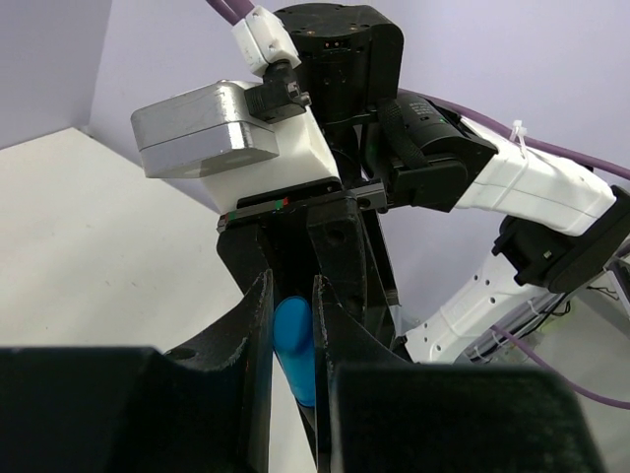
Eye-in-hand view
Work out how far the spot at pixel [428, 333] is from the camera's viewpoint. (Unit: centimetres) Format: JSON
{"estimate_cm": 53.0}
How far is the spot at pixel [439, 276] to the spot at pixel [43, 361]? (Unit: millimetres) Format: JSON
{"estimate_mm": 854}
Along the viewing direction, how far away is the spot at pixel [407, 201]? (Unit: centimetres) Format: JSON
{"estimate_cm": 26.0}
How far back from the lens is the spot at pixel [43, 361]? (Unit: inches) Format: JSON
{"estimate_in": 1.3}
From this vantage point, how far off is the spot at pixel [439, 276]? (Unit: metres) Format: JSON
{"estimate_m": 0.832}
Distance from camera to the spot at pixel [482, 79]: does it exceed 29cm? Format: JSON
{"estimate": true}
